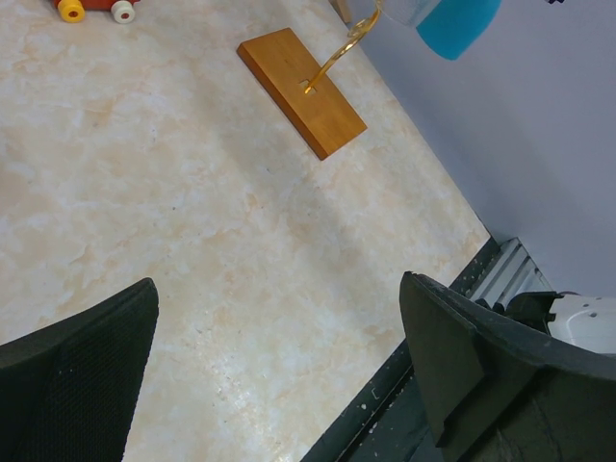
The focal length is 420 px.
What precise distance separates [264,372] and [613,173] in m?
0.663

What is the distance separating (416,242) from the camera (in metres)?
0.691

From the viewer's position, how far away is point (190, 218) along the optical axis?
0.481 m

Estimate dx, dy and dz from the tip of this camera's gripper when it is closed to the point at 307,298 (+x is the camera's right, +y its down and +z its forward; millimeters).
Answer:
(7, 67, 382)

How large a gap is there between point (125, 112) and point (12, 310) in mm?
255

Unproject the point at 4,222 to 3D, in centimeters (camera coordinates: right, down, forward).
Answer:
(-28.6, -0.8, 37.2)

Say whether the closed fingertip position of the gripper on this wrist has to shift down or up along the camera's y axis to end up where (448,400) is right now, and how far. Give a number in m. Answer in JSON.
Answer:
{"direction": "down", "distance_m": 0.025}

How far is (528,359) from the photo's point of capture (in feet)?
0.254

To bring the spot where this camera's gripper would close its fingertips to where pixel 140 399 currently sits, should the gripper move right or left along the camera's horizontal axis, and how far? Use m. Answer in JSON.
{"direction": "left", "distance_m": 0.150}

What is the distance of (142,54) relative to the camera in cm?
52.9

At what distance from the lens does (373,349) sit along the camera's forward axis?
0.561m

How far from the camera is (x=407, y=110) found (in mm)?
854

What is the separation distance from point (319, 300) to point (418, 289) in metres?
0.413

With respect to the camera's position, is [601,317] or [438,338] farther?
[601,317]

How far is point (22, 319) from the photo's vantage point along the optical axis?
1.158 feet

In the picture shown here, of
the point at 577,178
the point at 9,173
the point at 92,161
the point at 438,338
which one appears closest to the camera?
the point at 438,338

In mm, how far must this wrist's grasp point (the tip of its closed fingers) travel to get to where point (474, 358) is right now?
71

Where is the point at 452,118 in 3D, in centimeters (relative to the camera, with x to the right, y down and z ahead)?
(28.7, -22.3, 84.3)

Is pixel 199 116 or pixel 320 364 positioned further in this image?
pixel 199 116

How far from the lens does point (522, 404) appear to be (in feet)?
0.258

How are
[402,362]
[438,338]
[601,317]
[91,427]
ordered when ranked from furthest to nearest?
1. [402,362]
2. [601,317]
3. [438,338]
4. [91,427]

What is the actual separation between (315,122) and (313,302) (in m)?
0.274

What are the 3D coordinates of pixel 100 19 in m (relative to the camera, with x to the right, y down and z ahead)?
(-0.266, -0.271, 0.513)

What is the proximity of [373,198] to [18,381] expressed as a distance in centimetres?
63.0

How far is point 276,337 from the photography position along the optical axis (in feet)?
1.600

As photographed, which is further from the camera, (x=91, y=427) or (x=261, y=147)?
(x=261, y=147)

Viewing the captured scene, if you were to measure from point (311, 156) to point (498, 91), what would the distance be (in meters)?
0.394
